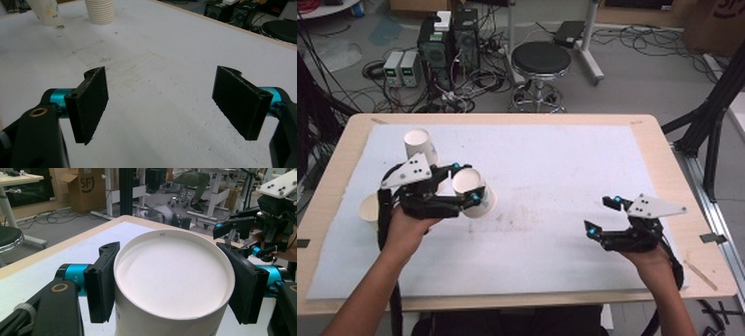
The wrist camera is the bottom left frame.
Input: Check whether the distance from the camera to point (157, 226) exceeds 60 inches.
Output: no
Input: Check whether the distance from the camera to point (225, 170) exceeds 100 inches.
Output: no
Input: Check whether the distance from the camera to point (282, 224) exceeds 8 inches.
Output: yes
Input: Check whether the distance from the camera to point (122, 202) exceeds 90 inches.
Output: no
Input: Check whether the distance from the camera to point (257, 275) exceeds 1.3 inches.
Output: yes
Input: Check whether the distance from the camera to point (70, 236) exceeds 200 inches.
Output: no
